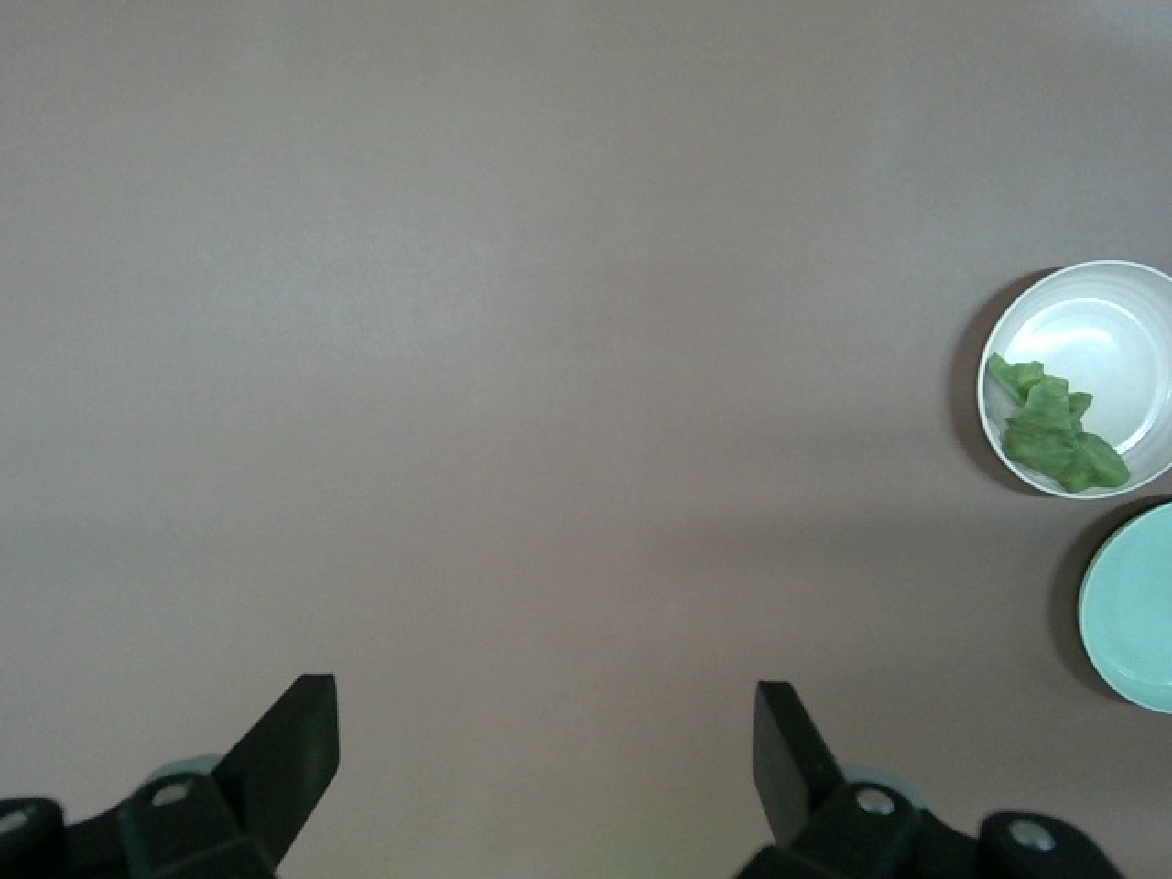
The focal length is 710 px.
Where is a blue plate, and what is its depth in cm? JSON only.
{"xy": [1125, 603], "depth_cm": 62.5}
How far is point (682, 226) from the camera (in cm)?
59.5
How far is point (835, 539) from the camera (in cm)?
62.9
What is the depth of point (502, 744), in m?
0.658
